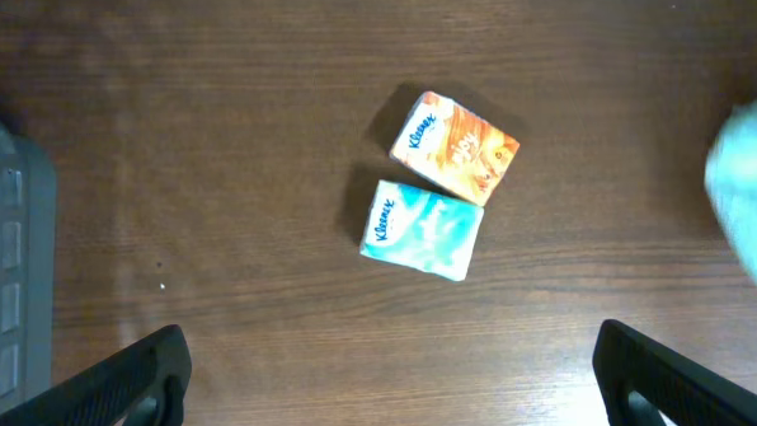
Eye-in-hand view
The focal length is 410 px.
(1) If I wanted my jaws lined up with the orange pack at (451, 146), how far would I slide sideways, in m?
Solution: 0.039 meters right.
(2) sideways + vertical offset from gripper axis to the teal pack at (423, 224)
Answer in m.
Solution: 0.019 meters right; 0.062 meters down.
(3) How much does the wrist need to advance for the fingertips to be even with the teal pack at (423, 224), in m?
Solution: 0.168 meters.
